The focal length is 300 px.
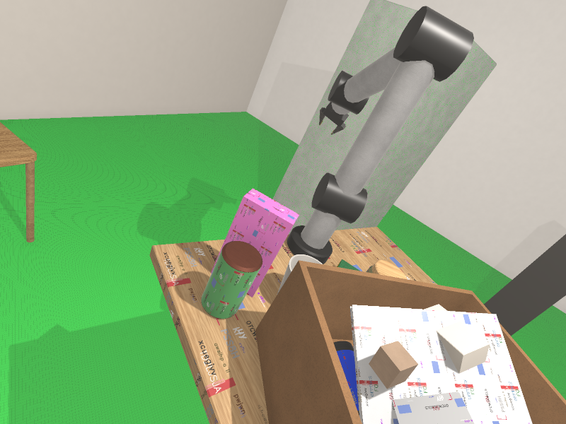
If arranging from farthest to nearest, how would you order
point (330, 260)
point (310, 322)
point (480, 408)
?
point (330, 260) → point (480, 408) → point (310, 322)

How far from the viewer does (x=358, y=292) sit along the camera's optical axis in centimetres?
49.1

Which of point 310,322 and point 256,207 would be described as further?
point 256,207

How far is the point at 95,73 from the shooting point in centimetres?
233.2

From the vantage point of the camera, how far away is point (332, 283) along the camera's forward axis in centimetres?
46.3

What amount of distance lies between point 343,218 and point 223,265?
12.73 inches

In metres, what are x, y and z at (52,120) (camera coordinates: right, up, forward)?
(-1.699, 0.674, 2.236)

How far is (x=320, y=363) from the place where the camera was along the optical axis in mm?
334

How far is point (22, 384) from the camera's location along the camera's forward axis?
99.0 centimetres

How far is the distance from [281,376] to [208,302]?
0.533ft

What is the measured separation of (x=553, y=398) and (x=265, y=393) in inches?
16.20

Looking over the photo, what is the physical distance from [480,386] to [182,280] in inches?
19.04

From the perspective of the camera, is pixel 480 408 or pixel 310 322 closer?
pixel 310 322

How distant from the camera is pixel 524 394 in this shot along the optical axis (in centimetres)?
46.5

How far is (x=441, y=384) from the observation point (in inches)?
16.75

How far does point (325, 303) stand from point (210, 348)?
0.622 feet

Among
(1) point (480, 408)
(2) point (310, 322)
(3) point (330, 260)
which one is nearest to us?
(2) point (310, 322)

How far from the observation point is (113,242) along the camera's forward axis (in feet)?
5.23

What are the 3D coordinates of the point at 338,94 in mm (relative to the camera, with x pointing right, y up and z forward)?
(152, 322, 832)

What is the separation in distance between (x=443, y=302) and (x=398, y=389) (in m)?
0.22

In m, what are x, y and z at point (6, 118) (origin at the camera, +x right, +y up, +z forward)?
(-1.840, 0.623, 2.020)

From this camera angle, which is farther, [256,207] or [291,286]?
[256,207]

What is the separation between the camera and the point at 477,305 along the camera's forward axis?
0.56m
